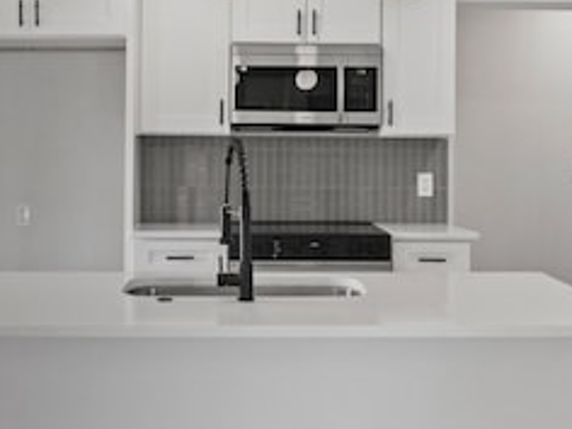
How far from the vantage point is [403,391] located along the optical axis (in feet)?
9.41

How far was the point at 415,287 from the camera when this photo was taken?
3239 mm

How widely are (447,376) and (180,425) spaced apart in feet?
2.37

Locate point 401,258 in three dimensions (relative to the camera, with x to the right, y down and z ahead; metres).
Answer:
(0.54, 0.20, 5.00)

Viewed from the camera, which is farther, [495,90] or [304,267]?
[495,90]

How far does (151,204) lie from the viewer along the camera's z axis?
5.45 metres

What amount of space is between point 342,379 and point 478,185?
442 cm

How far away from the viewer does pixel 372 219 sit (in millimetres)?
5581

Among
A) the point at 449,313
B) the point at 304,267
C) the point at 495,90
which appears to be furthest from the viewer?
the point at 495,90

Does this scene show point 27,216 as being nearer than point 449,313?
No

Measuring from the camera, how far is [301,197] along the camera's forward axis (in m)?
5.55

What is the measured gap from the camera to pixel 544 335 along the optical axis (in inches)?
104

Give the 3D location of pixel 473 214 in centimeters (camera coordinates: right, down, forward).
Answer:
(124, 0, 708)

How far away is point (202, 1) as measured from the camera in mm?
5011

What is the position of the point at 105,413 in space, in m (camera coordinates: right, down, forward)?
(-0.48, 0.53, 2.83)

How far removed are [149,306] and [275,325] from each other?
0.39 meters

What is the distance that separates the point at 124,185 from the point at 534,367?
2.77m

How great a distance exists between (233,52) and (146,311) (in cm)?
257

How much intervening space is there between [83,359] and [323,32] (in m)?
2.66

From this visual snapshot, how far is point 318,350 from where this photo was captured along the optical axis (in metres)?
2.84

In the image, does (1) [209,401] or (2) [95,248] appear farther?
(2) [95,248]

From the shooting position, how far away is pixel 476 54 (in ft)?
23.2

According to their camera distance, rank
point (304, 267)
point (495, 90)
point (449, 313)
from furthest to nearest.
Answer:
point (495, 90) > point (304, 267) > point (449, 313)
